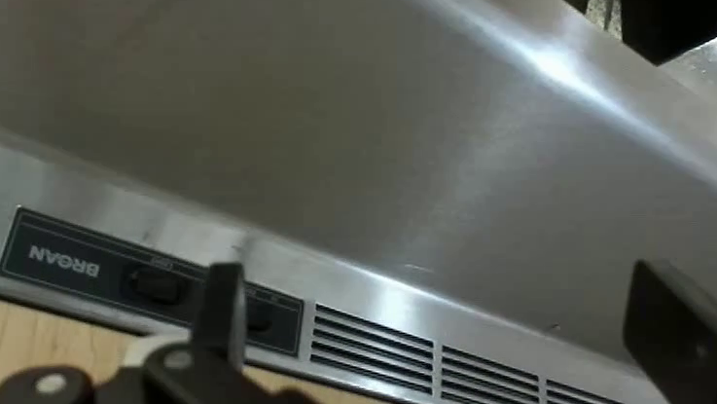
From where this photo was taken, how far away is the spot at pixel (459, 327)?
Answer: 0.430 meters
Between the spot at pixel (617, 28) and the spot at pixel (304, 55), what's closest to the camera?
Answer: The spot at pixel (304, 55)
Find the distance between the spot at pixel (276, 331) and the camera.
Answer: 0.353 meters
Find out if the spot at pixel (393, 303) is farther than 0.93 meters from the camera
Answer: No
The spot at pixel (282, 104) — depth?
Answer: 0.301 meters
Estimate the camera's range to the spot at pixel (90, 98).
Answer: 0.288 meters
